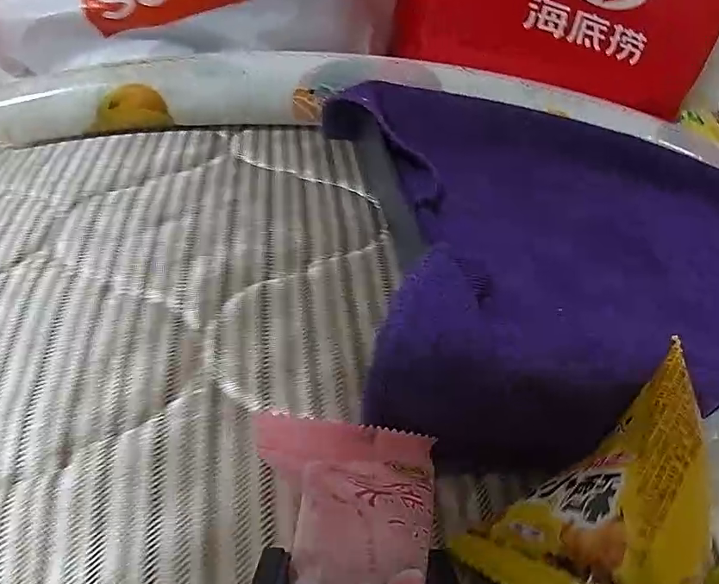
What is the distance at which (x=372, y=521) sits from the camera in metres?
0.105

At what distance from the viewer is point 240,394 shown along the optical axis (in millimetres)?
157

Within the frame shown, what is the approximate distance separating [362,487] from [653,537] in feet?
0.218

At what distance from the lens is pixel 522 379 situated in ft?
0.426

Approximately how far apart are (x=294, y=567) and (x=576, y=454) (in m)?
0.091

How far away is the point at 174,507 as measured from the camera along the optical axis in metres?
0.125

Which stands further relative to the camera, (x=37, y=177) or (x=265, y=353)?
(x=37, y=177)

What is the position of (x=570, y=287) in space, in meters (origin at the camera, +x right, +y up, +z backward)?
(0.090, 0.005, -0.218)

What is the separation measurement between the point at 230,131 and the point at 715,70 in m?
0.508

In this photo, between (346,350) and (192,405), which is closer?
(192,405)

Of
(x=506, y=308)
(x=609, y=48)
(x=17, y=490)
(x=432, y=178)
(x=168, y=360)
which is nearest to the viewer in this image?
(x=17, y=490)

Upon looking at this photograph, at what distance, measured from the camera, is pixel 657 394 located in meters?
0.120

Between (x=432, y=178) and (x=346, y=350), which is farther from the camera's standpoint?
(x=432, y=178)

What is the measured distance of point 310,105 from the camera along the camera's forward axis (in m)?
0.281

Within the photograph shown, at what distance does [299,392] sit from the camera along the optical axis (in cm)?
16.0

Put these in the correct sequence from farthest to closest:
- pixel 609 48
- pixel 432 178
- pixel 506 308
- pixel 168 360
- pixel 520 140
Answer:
1. pixel 609 48
2. pixel 520 140
3. pixel 432 178
4. pixel 506 308
5. pixel 168 360

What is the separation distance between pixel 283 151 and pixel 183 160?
53 millimetres

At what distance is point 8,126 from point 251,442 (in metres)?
0.245

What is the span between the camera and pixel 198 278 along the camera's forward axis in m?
0.195

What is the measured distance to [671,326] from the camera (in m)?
0.214

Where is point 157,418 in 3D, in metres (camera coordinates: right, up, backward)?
(-0.060, -0.035, -0.146)

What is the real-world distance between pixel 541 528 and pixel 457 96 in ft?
0.789

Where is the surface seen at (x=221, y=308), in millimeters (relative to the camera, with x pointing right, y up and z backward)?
(-49, -5, -184)
